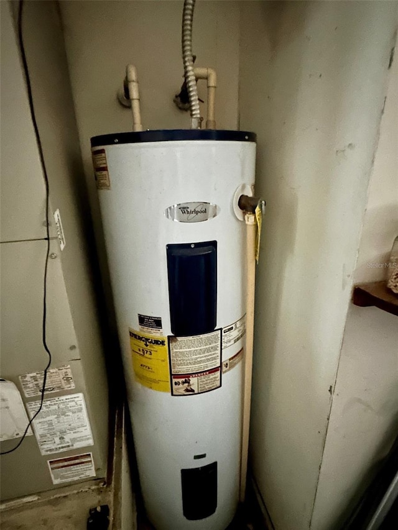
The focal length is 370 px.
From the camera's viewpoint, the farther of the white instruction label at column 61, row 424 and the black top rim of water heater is the white instruction label.
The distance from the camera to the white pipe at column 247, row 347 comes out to one hundred thirty-seven centimetres.
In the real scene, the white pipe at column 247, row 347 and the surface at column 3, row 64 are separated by one hundred thirteen centimetres, point to point.
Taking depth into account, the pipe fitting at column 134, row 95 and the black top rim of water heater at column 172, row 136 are thirty-one centimetres apart.
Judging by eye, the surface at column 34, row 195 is one hundred one centimetres from the camera.
